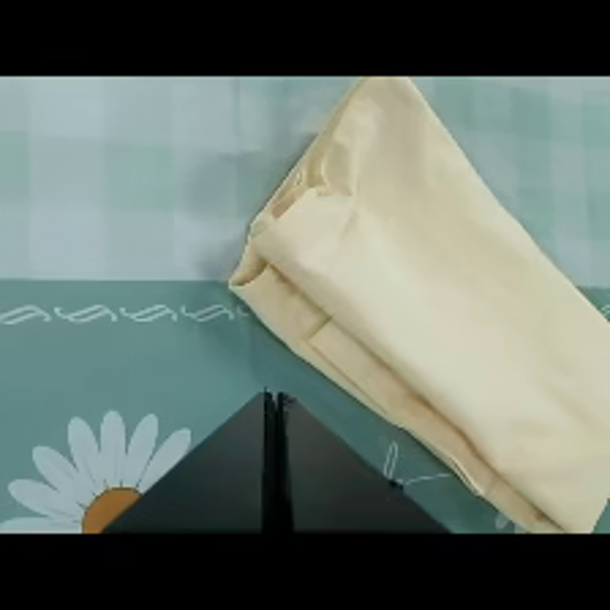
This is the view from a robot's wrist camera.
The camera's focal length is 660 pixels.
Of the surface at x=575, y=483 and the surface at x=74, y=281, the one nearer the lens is the surface at x=74, y=281.
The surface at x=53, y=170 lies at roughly 34.6 cm from the camera.
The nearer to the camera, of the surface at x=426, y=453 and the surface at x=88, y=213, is the surface at x=88, y=213.
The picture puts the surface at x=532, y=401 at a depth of 43.5 cm.
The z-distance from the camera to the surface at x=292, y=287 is 38.7 cm.
